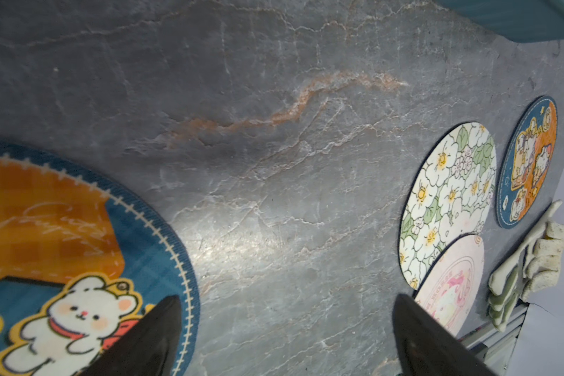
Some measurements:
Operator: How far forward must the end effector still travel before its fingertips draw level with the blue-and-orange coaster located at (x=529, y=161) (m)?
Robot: 0.242
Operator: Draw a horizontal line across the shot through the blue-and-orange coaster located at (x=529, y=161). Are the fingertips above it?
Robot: no
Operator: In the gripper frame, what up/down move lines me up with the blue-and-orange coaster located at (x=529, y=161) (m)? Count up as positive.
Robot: -0.045
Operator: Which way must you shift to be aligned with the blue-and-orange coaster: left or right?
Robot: right
